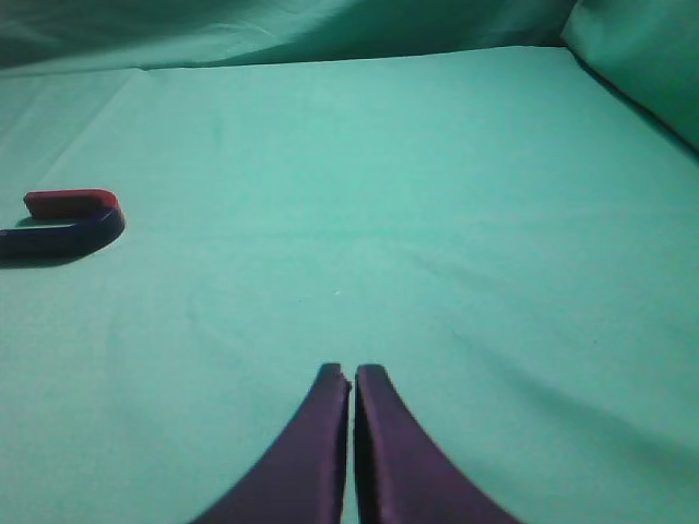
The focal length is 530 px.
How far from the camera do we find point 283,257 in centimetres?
36.6

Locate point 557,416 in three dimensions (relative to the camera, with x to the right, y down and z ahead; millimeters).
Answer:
(99, 84, 260)

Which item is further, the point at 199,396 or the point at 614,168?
the point at 614,168

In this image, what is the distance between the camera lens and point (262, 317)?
320 millimetres

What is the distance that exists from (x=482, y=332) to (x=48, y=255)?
0.976ft

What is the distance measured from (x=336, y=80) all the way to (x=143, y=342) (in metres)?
0.402

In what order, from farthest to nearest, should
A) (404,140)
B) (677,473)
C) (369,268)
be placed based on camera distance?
(404,140) → (369,268) → (677,473)

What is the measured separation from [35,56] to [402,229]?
22.32 inches

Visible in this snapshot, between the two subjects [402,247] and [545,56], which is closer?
[402,247]

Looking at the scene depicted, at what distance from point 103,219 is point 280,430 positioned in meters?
0.214

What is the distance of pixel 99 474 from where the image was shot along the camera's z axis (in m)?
0.245

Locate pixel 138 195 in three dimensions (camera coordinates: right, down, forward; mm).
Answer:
(-174, -38, 437)

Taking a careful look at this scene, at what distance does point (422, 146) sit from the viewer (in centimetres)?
47.8

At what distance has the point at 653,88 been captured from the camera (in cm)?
47.7

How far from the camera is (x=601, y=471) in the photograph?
23.7cm

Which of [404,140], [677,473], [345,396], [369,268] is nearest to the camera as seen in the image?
[345,396]

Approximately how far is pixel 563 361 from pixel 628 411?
0.124 feet

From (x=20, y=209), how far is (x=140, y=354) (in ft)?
0.697

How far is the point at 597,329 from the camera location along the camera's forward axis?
0.302m

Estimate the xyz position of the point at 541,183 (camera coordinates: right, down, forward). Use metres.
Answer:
(0.148, -0.046, 0.420)

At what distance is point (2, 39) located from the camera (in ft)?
2.179

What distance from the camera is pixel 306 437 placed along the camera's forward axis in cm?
8.3

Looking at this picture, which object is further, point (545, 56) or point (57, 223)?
point (545, 56)
